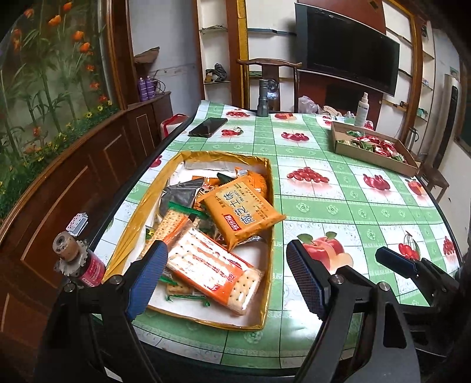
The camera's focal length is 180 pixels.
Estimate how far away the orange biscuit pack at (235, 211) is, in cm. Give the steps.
Actual size ≈ 7.2 cm
Edges: (215, 224), (262, 195)
Size in pixels = √((262 − 215)² + (224 − 195)²) = 55 px
Distance from the camera = focal length × actual size / size in pixels = 180 × 7.2 / 55 = 23.6 cm
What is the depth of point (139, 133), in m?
1.332
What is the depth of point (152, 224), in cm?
26.9
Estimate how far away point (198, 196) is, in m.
0.265
